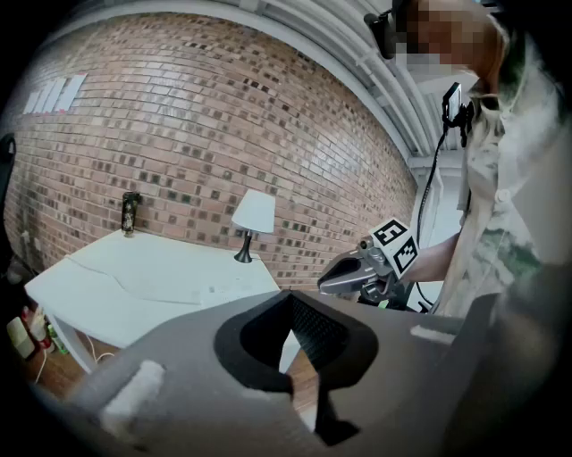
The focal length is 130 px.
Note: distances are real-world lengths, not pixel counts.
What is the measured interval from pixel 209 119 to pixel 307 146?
62.1 cm

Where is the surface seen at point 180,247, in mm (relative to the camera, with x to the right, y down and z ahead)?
(-515, 104, 551)

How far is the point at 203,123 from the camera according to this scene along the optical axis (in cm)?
53.8

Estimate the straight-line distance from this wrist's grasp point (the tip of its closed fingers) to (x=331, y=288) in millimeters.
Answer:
147

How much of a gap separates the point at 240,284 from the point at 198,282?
5.88 inches

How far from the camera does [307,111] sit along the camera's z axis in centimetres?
76.1

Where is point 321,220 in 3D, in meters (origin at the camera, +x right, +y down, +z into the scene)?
(0.261, -0.041, 1.007)

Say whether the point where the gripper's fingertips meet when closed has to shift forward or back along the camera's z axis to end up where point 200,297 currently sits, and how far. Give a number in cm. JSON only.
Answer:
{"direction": "forward", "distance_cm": 20.9}

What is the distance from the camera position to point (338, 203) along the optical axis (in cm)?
104.8

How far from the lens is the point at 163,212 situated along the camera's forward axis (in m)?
0.55

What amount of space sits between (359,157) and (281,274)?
1210 millimetres

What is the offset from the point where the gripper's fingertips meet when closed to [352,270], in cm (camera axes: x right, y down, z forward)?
(12.5, 3.6, 14.1)

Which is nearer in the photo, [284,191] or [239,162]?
[239,162]

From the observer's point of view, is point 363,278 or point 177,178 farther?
point 177,178

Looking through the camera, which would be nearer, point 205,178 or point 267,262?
point 205,178

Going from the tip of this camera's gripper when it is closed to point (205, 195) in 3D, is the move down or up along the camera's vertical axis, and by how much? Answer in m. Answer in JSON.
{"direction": "up", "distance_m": 0.218}

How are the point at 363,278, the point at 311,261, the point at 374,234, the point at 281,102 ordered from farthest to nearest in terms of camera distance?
the point at 311,261
the point at 281,102
the point at 374,234
the point at 363,278

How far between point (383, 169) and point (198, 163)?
173.1 cm

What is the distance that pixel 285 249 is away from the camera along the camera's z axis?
36.35 inches

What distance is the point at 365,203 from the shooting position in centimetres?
122.1

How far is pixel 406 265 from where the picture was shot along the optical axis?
0.628ft

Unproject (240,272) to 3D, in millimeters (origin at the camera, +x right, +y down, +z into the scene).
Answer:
(-201, 203, 551)

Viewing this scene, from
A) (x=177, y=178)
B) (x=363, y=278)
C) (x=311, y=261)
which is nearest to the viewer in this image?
(x=363, y=278)

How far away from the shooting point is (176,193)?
0.57m

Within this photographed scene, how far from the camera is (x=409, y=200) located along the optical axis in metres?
1.81

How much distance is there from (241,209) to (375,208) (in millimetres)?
1393

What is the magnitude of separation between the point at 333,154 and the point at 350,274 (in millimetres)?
981
